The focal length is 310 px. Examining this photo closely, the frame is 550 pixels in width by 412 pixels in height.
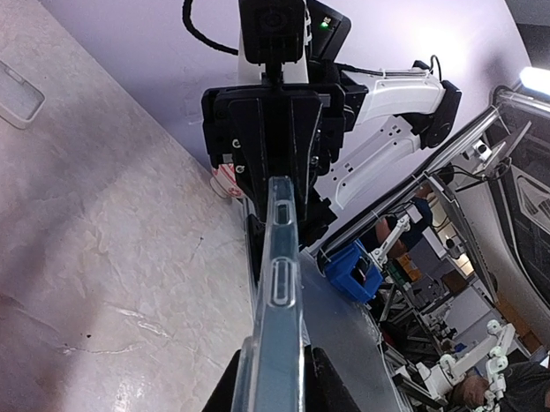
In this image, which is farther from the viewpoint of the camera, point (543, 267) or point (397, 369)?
point (543, 267)

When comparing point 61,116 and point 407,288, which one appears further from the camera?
point 407,288

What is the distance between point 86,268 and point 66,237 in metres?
0.031

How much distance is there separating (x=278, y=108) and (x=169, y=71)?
1.680ft

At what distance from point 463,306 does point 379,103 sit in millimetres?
3701

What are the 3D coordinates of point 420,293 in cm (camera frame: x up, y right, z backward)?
(-111.2, 185.4, -357.8)

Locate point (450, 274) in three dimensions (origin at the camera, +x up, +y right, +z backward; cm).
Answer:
(-86.6, 221.1, -344.2)

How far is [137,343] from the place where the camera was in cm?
20.9

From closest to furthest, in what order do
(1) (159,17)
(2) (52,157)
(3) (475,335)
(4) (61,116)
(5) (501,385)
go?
(2) (52,157)
(4) (61,116)
(1) (159,17)
(5) (501,385)
(3) (475,335)

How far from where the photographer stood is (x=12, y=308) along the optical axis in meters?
0.137

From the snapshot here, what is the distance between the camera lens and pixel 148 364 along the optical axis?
0.668ft

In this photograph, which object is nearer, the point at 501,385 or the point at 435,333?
the point at 501,385

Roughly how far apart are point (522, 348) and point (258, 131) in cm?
366.3

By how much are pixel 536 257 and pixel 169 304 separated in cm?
516.9

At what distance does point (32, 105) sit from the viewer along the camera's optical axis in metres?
0.256

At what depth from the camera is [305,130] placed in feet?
0.581

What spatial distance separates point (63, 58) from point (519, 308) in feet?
18.403

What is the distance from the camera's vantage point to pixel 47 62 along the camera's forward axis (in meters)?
0.334

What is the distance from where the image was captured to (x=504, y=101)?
2.208ft

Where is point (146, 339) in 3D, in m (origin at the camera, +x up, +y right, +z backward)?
(-0.107, -0.103, -0.220)

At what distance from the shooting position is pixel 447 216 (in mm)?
701

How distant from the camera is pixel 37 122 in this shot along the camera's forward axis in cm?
25.8

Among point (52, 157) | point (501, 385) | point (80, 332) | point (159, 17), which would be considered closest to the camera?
point (80, 332)
